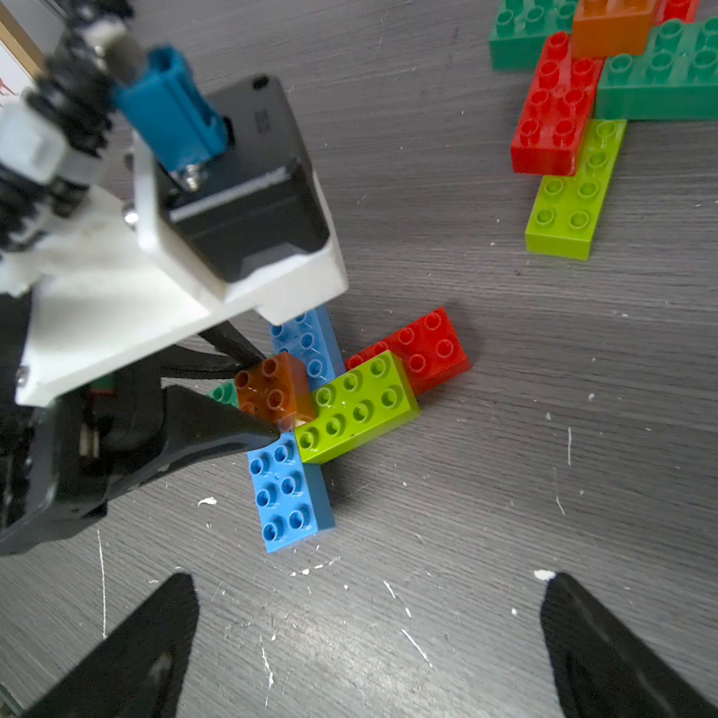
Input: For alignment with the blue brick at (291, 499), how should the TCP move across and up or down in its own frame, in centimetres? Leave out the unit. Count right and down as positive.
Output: (-4.3, 5.9)
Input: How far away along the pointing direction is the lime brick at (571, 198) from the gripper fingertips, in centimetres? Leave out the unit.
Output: 15.5
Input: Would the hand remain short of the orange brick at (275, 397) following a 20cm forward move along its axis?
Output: No
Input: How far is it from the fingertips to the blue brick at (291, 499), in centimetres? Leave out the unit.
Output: 11.4
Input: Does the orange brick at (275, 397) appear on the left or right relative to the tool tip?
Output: left
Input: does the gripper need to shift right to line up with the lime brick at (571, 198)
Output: Yes
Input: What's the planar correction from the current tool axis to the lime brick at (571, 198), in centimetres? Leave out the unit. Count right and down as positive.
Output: (9.7, -6.6)
